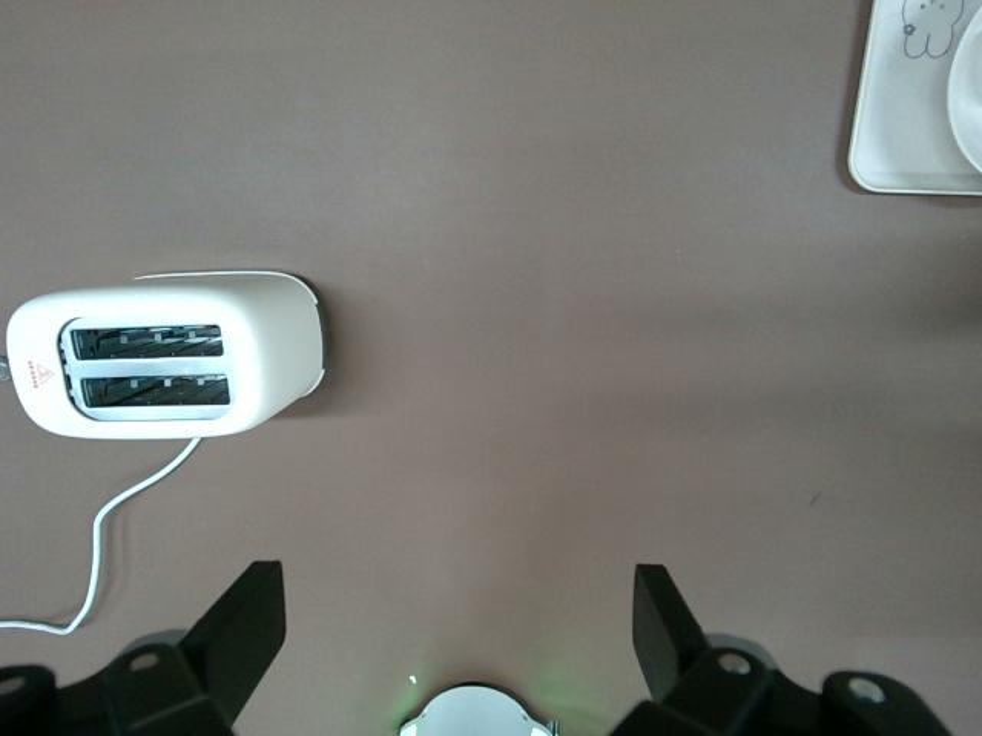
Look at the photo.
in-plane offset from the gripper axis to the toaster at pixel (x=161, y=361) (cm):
left by 27.5, up by 4.4
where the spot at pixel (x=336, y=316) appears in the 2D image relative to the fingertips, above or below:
above
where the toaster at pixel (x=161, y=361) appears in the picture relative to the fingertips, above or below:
above
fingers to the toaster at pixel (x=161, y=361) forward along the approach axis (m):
0.345
